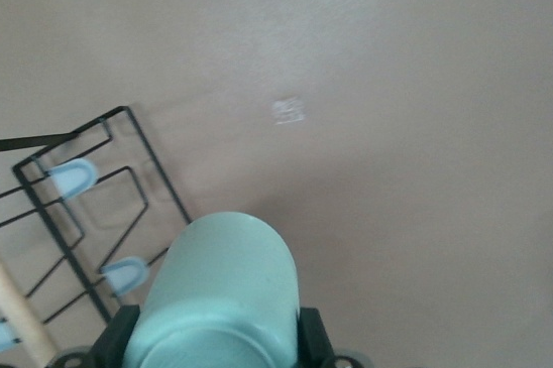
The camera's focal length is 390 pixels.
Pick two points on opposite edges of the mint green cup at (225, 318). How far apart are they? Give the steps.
Physical span ≈ 5.5 cm
Opposite edges: (140, 318), (297, 318)
Span in pixels = 297 − 140 = 157 px
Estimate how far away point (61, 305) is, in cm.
41.5
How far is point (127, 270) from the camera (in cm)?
24.0
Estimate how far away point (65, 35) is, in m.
0.364
